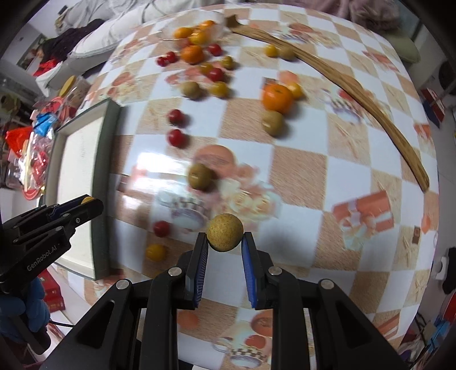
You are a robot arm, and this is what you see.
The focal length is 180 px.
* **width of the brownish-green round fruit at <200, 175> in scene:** 26 mm
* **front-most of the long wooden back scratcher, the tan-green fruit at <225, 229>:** The tan-green fruit
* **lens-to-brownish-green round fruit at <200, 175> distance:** 176 mm
